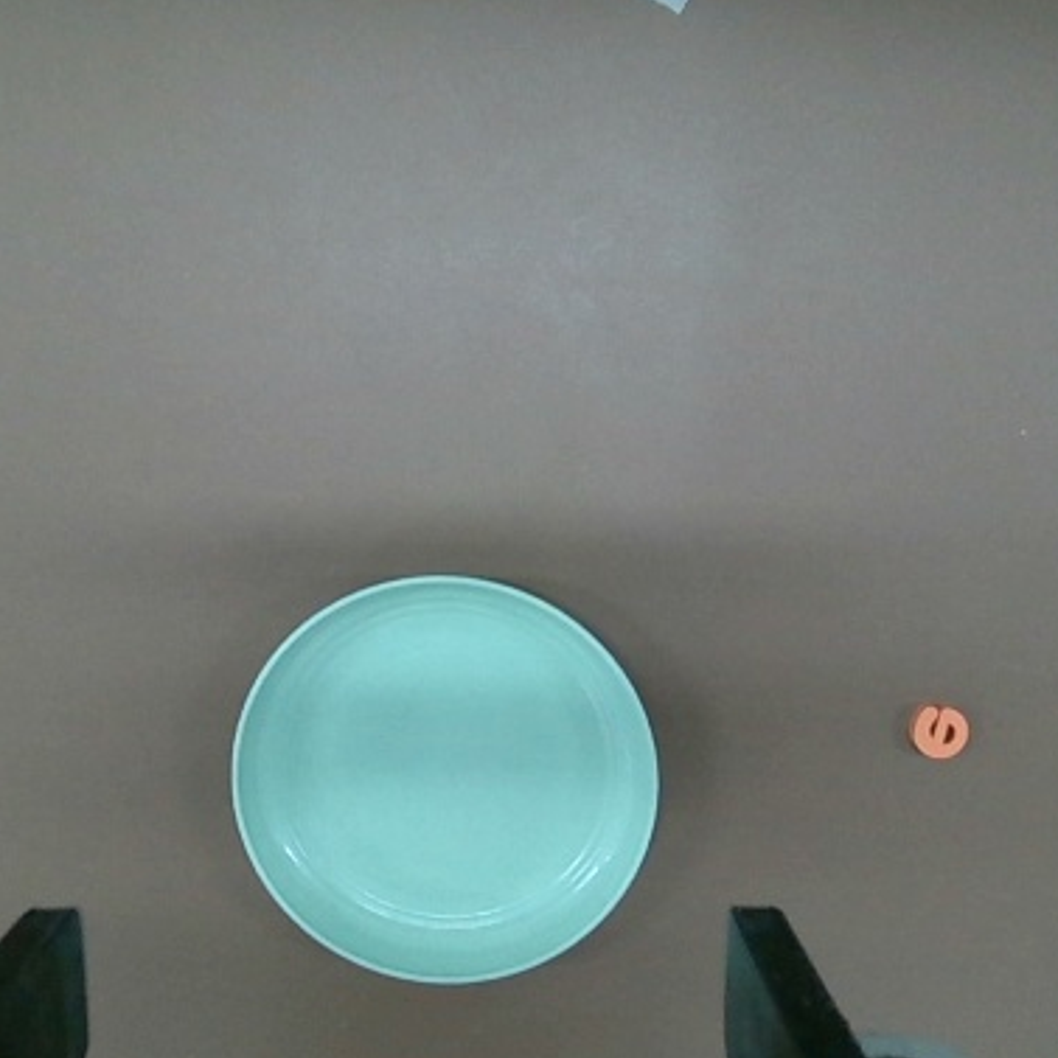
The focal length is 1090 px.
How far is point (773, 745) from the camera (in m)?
0.519
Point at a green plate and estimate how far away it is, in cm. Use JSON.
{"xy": [442, 753], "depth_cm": 52.1}
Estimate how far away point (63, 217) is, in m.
0.500
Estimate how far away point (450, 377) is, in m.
0.503
